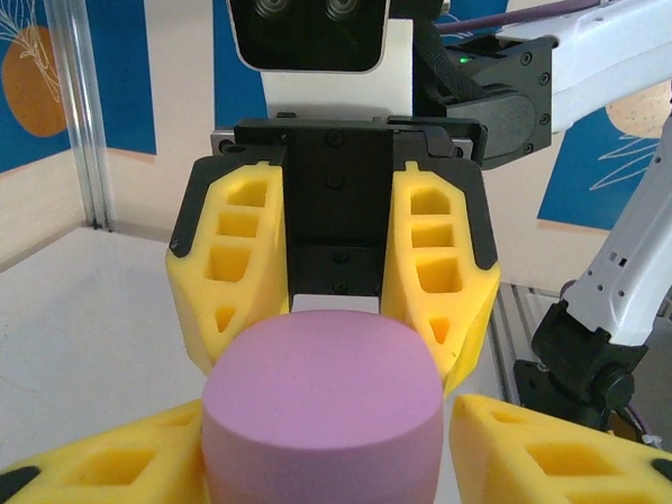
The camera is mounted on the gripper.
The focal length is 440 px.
Camera distance of the case at (323, 418)?
=> 62 millimeters
Camera distance of the spot at (635, 489)?
=> 58 millimeters
Please determine whether the spot at (436, 252) is closer to the camera than the spot at (75, 245). Return a boolean.
=> true
Which is closer: the spot at (181, 501), the spot at (669, 128)?
=> the spot at (181, 501)
